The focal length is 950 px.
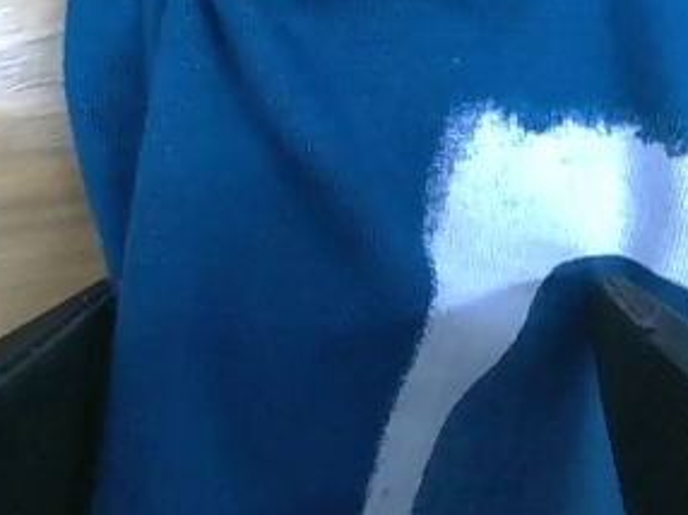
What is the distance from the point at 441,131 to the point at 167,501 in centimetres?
6.3

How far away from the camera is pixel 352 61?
0.425 feet

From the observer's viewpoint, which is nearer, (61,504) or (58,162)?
(61,504)

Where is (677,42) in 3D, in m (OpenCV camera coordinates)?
(0.050, -0.032, 0.136)

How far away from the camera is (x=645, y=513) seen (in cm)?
12.1

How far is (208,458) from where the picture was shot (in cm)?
13.1

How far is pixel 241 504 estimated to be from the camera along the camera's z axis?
0.133 m

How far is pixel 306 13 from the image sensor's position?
0.128m

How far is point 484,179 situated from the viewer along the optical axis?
134mm

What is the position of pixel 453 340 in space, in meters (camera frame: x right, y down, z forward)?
(0.016, 0.012, 0.137)

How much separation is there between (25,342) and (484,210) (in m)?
0.064

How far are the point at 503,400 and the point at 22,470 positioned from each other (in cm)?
6.7

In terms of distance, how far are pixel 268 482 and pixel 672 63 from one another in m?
0.084

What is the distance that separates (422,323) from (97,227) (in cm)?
5.0

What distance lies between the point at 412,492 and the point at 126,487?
41mm

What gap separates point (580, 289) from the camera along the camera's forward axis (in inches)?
5.51

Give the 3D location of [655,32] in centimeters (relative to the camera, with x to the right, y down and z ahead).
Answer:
(4.6, -3.3, 13.6)

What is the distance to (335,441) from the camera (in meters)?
0.136

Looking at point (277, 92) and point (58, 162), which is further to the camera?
point (58, 162)

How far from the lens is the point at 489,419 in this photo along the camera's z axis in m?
0.141
